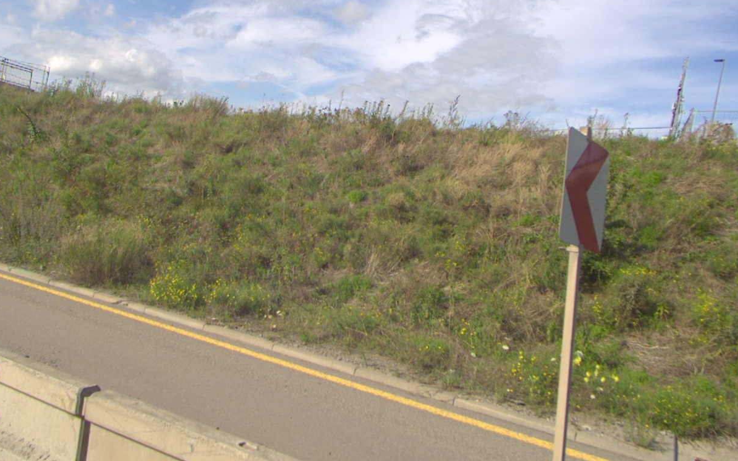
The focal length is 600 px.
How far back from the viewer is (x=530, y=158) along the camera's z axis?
12.5m

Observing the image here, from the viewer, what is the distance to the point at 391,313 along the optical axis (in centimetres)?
797

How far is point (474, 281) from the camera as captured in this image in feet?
30.8

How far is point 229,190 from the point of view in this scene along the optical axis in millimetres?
13456

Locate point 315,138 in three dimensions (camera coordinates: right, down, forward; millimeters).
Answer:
(-1466, -2397, 16084)

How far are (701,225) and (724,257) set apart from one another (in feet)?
2.53

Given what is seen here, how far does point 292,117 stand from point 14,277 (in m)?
10.7

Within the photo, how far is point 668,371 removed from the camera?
7.45 meters

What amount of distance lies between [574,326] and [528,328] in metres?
0.91

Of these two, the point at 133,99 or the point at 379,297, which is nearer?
the point at 379,297

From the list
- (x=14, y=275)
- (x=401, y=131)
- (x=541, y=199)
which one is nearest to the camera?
(x=14, y=275)

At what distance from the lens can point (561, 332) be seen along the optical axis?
7.02 meters

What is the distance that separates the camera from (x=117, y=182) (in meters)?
14.8

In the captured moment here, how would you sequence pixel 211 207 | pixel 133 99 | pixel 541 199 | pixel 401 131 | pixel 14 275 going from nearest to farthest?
pixel 14 275
pixel 541 199
pixel 211 207
pixel 401 131
pixel 133 99

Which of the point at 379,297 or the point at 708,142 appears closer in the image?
the point at 379,297

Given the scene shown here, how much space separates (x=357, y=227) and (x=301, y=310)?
161 inches

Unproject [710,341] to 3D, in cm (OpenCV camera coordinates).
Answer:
(416, 130, 781)

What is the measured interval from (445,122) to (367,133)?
2976 millimetres

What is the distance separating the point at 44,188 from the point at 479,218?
1139 cm

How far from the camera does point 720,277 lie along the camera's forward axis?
9.18 m

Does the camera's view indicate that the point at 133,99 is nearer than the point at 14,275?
No

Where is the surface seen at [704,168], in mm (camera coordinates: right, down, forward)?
(6239, -1130, 11783)

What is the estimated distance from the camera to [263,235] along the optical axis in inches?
452
